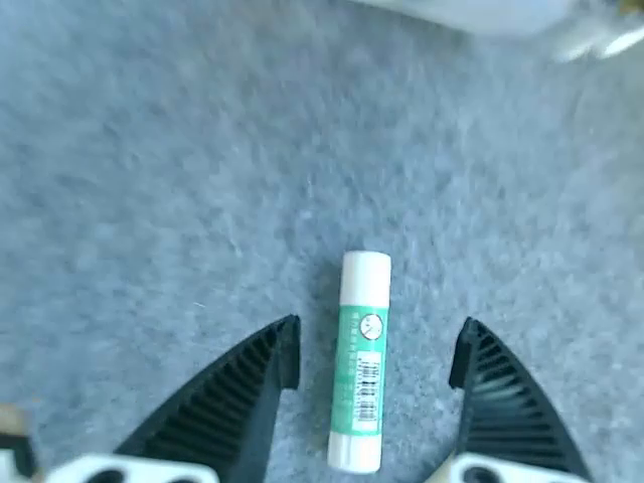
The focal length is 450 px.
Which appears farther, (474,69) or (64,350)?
(474,69)

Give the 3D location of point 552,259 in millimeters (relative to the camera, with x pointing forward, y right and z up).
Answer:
(207, 99, -8)

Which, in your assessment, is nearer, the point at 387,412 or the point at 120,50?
the point at 387,412

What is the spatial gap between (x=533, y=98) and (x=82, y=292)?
0.225 meters

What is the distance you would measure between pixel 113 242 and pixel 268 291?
0.223ft

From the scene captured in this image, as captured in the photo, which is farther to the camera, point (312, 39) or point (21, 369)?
point (312, 39)

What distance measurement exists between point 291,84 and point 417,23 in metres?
0.072

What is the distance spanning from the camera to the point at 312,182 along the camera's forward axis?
0.672 ft

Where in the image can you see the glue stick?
(360, 362)

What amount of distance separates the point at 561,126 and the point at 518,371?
0.165m

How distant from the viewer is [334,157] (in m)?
0.209

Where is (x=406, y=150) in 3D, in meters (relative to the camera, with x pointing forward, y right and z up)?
(0.213, 0.034, 0.043)

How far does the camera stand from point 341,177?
0.678ft

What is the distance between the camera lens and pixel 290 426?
0.590 feet

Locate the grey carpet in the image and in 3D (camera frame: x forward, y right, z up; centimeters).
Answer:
(150, 150), at (20.1, -8.1, 4.1)

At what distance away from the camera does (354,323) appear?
0.175 m

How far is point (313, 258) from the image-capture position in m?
0.197

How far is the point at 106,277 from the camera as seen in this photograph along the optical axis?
187 mm

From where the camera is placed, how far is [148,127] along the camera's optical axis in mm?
204
